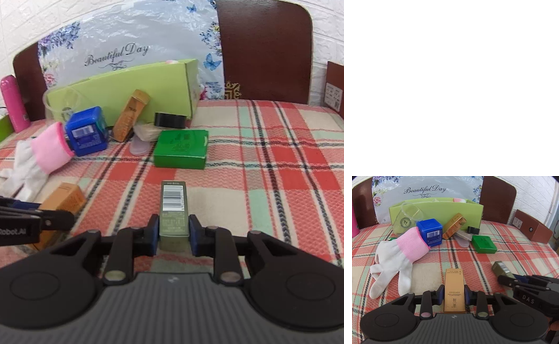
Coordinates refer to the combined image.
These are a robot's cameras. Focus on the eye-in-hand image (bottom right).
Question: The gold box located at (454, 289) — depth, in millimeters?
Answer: It's about 132 millimeters away.

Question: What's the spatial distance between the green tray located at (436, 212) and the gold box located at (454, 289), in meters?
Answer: 0.211 meters

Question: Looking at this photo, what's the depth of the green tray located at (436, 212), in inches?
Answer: 9.4 inches.

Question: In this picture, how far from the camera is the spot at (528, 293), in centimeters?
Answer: About 9.8 centimeters from the camera.

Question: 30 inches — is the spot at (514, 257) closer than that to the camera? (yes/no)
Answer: Yes

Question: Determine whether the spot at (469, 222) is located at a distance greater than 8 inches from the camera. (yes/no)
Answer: Yes

